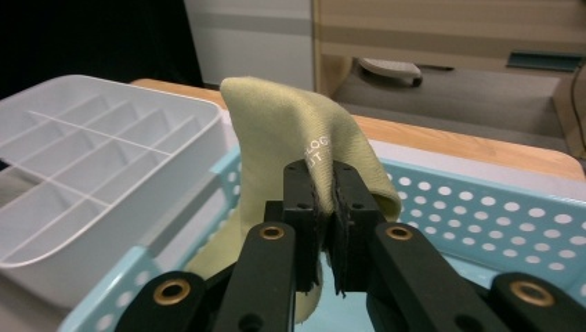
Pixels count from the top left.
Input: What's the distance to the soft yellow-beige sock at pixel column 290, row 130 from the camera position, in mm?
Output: Roughly 114 millimeters.
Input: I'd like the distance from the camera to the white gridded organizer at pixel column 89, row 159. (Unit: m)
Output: Estimated at 0.331 meters.
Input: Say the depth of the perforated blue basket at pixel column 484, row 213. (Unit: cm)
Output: Roughly 22.7 centimeters.
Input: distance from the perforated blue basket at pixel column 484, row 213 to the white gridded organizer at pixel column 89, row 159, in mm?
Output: Around 388 millimeters, point to point.
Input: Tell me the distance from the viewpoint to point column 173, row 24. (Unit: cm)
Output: Somewhere near 144.4 centimeters.
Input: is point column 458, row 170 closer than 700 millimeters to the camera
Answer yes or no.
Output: yes
